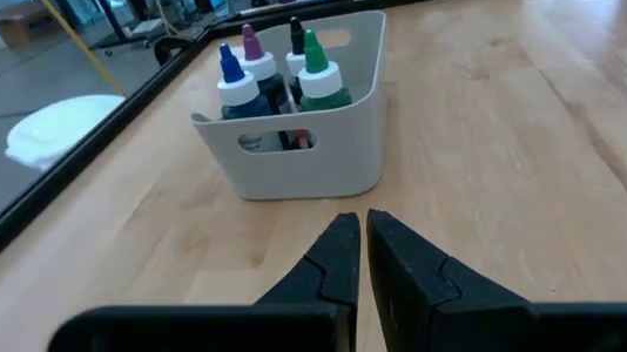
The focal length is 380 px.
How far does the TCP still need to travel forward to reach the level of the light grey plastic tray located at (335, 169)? Approx. 6.1 inches.
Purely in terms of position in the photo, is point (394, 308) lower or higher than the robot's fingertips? Lower.
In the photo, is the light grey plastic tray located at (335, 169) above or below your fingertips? Above.
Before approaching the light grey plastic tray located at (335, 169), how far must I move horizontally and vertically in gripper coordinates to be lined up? 0.1 inches left, 1.9 inches down.
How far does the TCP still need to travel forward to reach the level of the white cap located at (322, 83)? Approx. 5.6 inches.
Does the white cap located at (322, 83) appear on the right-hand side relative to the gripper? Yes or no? No.
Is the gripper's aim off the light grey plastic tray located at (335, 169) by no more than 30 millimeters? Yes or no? No.
